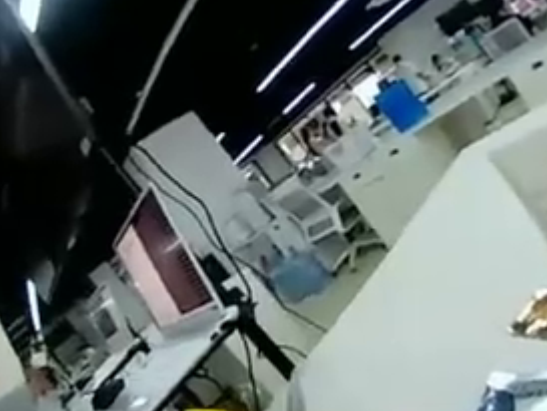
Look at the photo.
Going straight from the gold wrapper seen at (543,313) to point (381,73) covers 5.48 m.
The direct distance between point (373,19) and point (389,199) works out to 3.45 m.
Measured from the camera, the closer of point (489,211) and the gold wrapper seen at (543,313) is the gold wrapper seen at (543,313).
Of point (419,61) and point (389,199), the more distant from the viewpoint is point (419,61).
